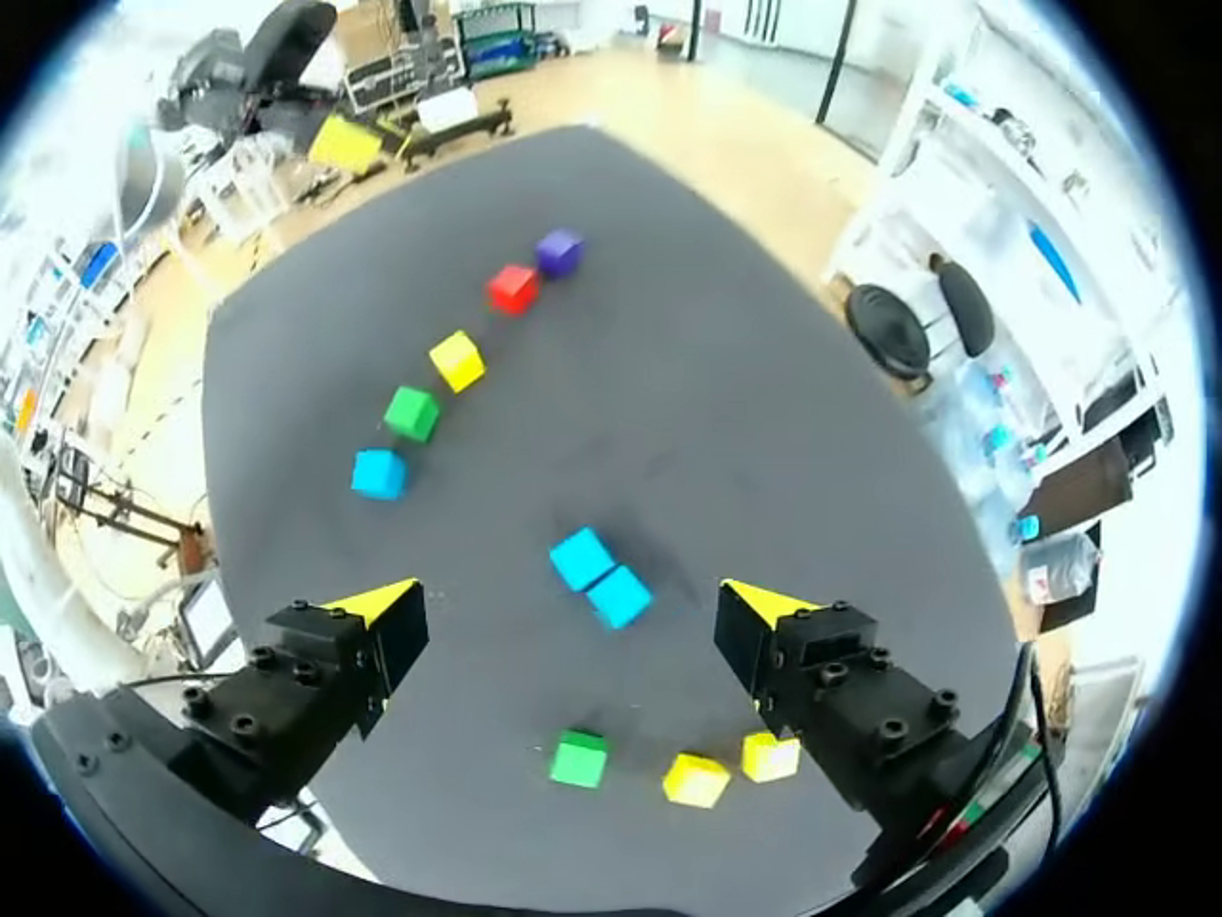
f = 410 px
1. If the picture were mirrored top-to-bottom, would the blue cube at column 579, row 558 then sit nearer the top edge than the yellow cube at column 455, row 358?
Yes
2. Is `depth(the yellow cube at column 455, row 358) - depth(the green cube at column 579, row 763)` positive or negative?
Positive
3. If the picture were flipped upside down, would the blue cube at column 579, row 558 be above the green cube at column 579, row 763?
No
